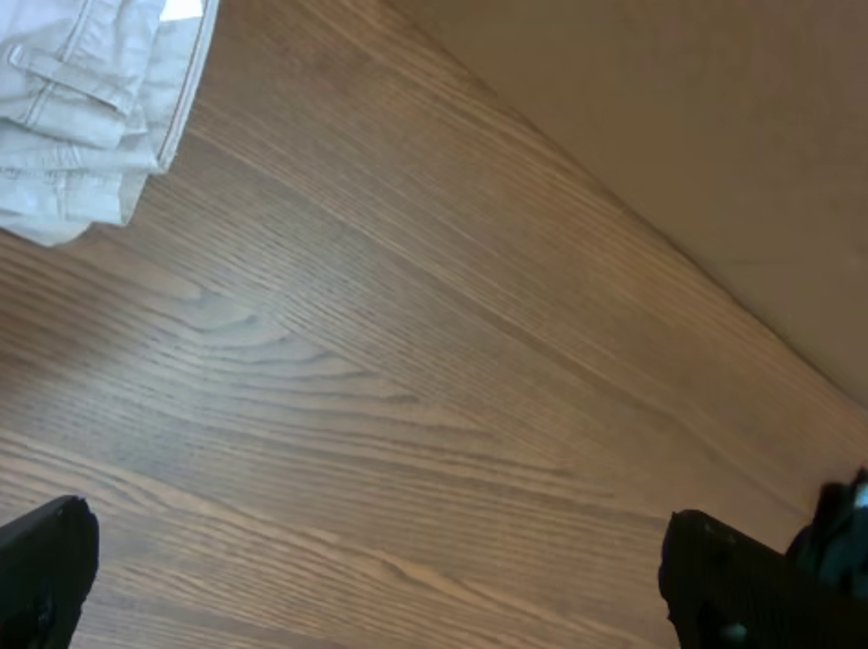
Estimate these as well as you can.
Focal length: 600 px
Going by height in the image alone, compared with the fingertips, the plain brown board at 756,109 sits higher.
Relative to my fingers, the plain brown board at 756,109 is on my right.
